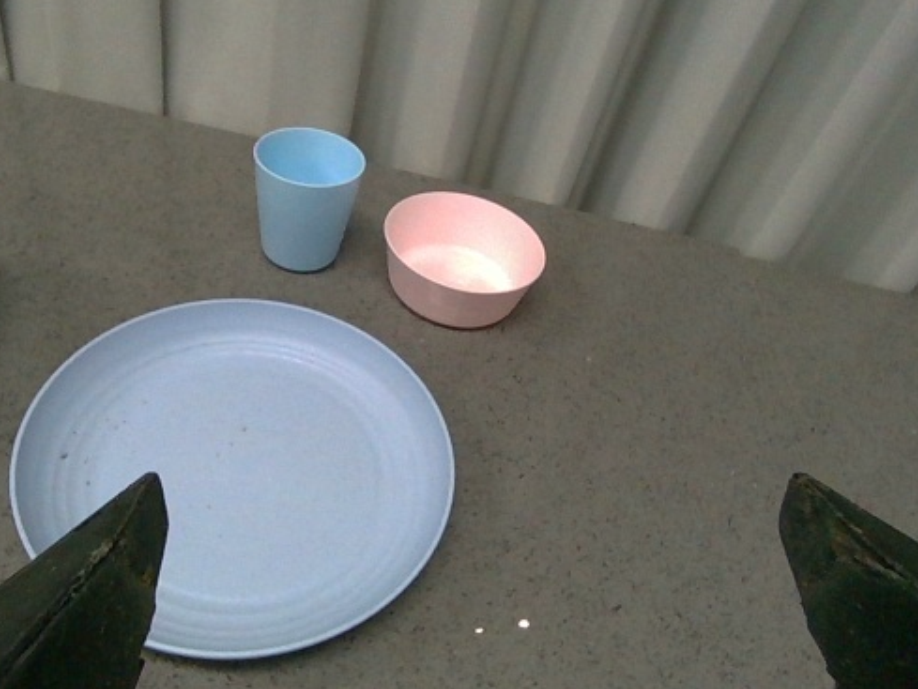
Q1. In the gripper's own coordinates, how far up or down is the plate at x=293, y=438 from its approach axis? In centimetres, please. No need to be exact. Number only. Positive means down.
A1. 20

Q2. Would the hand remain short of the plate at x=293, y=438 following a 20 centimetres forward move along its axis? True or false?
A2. true

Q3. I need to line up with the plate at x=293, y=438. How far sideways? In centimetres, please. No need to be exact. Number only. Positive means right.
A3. -7

